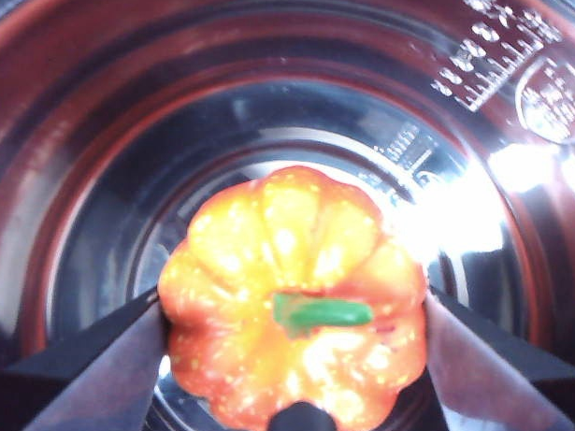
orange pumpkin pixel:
(293, 316)
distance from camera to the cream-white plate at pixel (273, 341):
not in view
